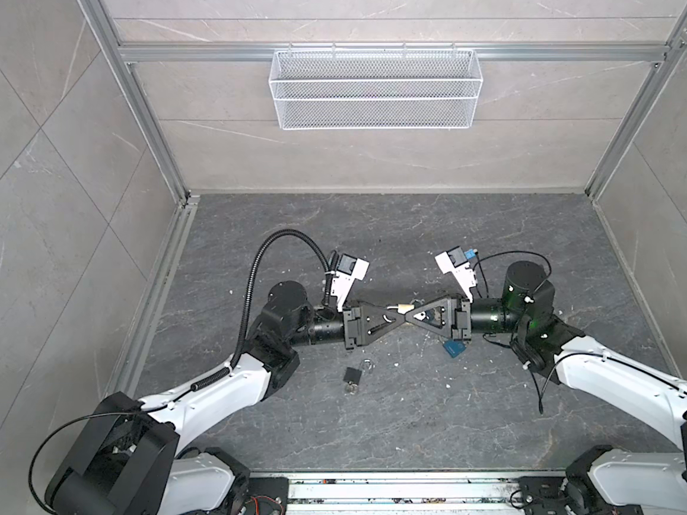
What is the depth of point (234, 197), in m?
1.224
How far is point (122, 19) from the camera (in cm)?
89.7
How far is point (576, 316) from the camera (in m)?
0.992
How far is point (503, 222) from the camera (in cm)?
117.0
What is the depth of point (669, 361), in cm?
97.0
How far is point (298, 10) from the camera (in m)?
0.880
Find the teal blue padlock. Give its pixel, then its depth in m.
(453, 348), 0.919 m
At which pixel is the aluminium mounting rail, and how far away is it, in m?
(388, 500), 0.764 m
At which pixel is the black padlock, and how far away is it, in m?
(352, 375), 0.891 m
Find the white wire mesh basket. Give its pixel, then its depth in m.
(304, 97), 0.956 m
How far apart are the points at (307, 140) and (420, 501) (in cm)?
84.7
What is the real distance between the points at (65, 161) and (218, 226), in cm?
41.2
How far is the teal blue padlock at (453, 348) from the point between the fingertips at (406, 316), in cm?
25.6
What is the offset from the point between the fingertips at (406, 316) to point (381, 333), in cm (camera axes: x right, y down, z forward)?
-4.1, 2.3, -2.0
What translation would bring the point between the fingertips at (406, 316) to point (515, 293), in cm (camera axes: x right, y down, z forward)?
15.3, -5.0, -8.7
